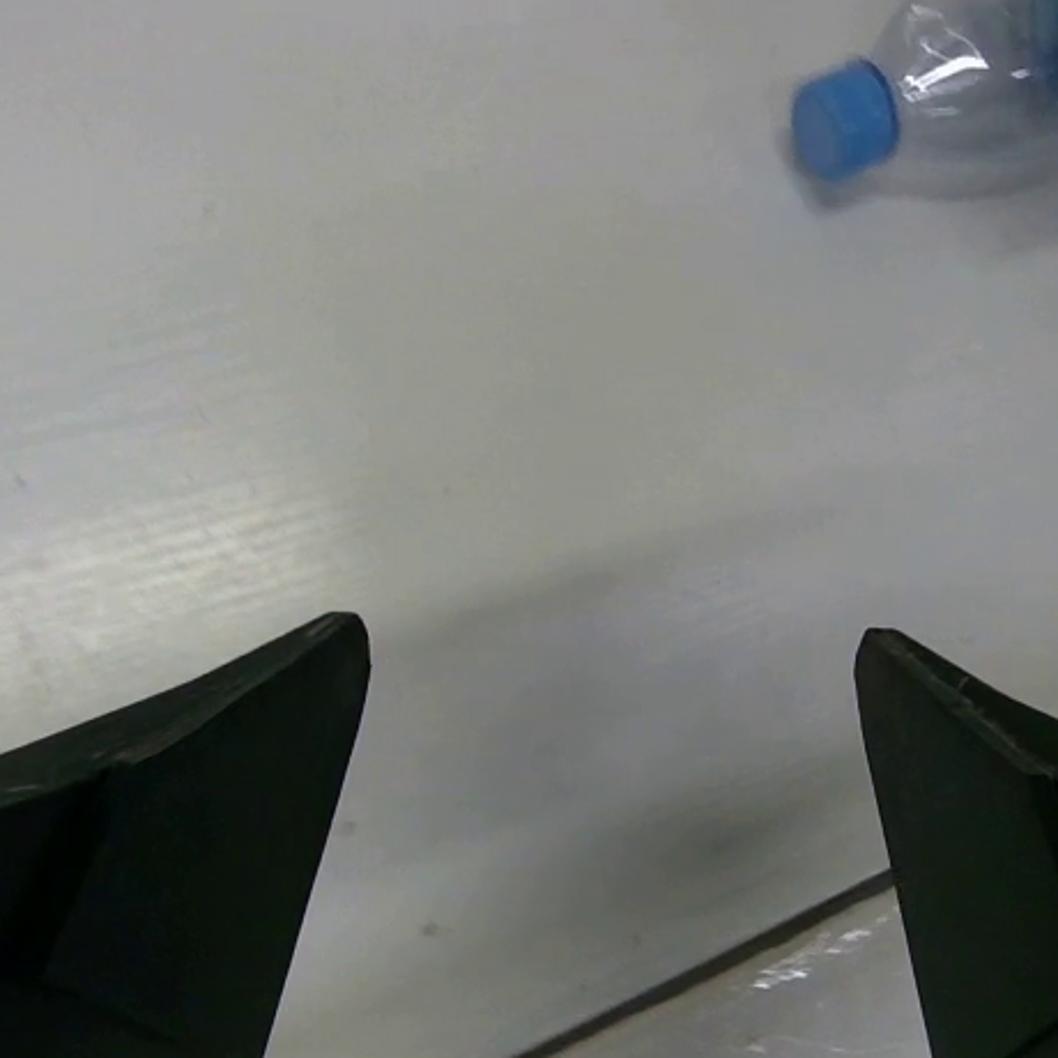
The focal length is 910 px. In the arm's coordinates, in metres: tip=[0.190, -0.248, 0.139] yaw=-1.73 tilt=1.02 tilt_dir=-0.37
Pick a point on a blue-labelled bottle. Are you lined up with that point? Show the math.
Blue-labelled bottle: pixel (974, 65)
Going straight down, the gripper lands at: (484, 641)
Error right in the picture ≈ 0.173 m
Error up in the picture ≈ 0.216 m
Picture right, in the arm's axes = (cos(yaw), sin(yaw)) = (cos(-1.73), sin(-1.73)) = (-0.159, -0.987)
Picture up, in the arm's axes = (-sin(yaw), cos(yaw)) = (0.987, -0.159)
Move = error right × picture right + error up × picture up = 0.173 × (-0.159, -0.987) + 0.216 × (0.987, -0.159) = (0.186, -0.205) m
Target = tip + move = (0.190, -0.248) + (0.186, -0.205) = (0.376, -0.453) m
Distance to move = √(0.186² + (-0.205)²) = 0.277 m
Lined up (within 0.02 m)? 0.277 ≥ 0.02, so no
